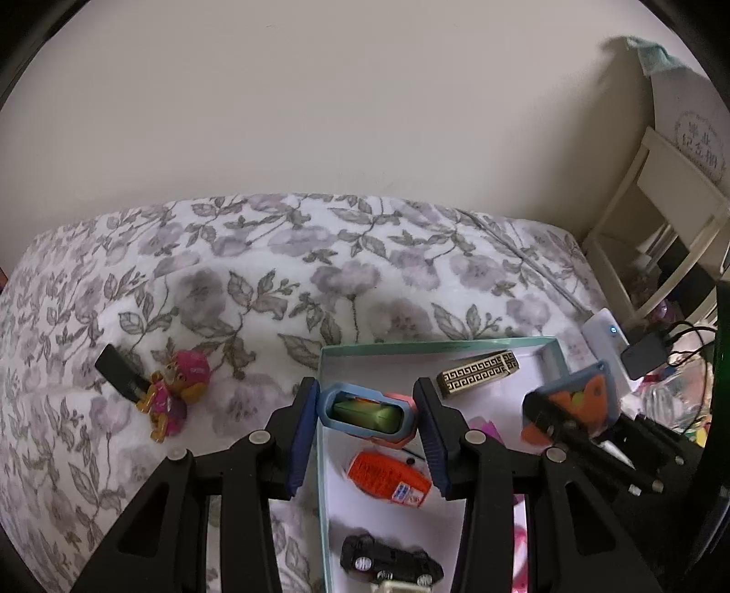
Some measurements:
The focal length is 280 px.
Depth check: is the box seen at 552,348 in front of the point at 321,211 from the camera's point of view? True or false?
True.
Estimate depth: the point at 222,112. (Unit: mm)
About 268 millimetres.
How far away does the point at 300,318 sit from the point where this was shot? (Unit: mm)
About 252 millimetres.
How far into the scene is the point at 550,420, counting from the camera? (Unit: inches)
About 4.8 inches.
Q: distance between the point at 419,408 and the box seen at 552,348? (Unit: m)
About 0.217 metres.
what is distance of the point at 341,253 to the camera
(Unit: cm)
About 30.3 centimetres.
